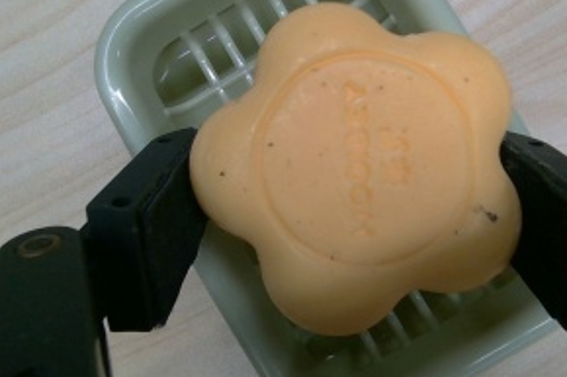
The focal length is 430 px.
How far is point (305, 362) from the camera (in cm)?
10.8
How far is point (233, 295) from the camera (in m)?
0.100
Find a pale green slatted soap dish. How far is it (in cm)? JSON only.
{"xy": [143, 32], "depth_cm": 10.8}
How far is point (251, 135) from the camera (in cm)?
7.6
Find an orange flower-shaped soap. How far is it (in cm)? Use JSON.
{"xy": [356, 163], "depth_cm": 7.4}
